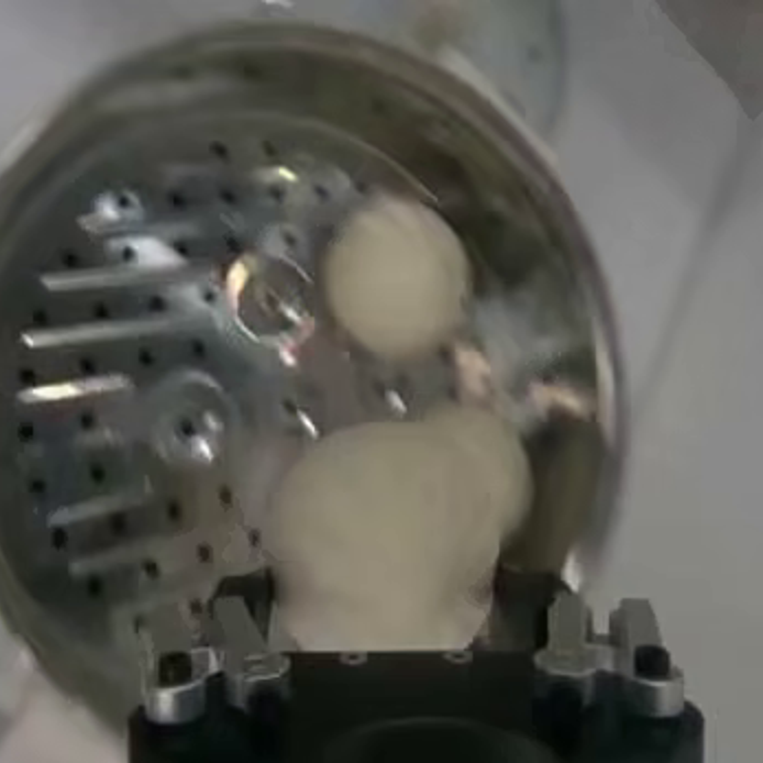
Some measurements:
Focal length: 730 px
The white bun is roughly 0.077 m across.
Along the camera's viewing axis, the white bun is 0.335 m out.
